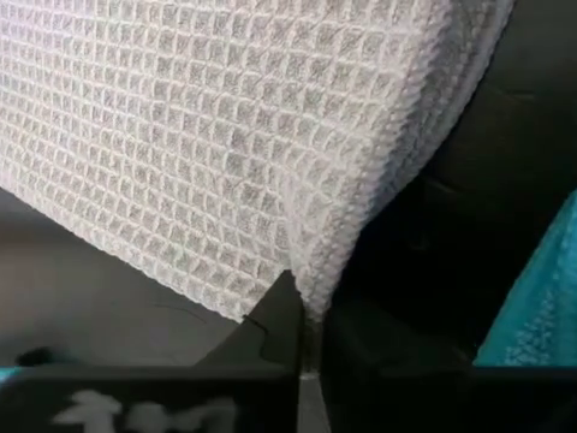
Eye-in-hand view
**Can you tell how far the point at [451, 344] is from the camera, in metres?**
0.098m

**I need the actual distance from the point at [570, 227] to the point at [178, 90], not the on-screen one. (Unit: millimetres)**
106mm

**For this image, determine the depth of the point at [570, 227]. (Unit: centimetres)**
7.6cm

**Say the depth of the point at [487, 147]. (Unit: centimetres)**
8.8cm

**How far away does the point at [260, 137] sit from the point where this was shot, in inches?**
4.2in

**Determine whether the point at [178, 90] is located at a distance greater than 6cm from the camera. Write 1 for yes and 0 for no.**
1

